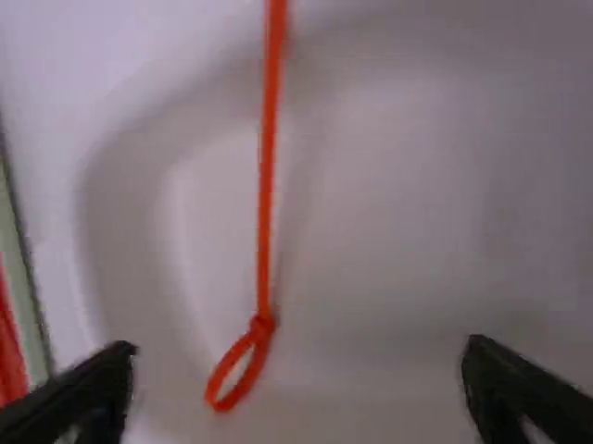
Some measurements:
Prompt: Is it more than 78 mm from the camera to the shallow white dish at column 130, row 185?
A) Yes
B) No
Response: A

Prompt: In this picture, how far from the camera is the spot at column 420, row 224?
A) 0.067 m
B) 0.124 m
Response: B

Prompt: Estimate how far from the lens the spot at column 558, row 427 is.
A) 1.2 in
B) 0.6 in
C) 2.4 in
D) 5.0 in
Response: C

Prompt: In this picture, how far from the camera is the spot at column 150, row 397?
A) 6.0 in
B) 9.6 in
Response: A

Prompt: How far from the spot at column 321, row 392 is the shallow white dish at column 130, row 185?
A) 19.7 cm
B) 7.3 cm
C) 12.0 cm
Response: C

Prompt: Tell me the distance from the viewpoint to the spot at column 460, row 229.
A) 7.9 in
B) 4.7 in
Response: B

